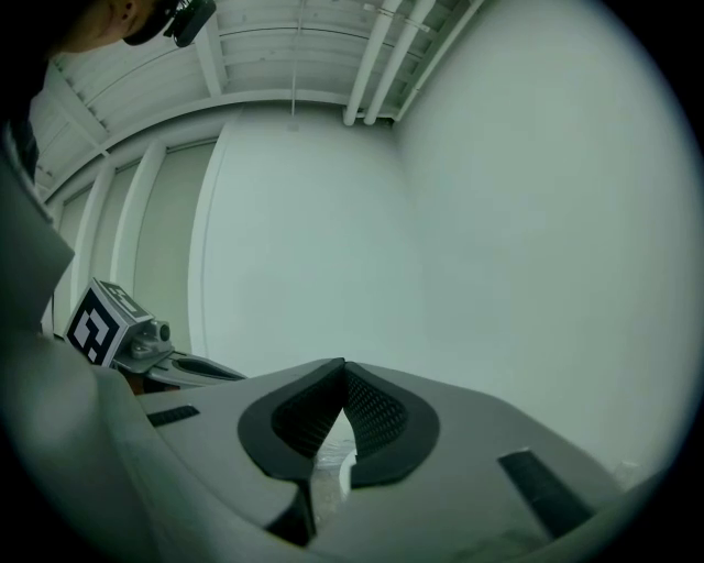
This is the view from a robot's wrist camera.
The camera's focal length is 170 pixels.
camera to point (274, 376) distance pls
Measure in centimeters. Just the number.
7.7
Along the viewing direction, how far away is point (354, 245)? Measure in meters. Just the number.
0.950
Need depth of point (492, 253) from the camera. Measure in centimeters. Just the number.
58.2
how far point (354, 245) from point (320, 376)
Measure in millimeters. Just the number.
902
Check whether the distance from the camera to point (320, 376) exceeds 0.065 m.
Yes
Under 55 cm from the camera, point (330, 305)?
No
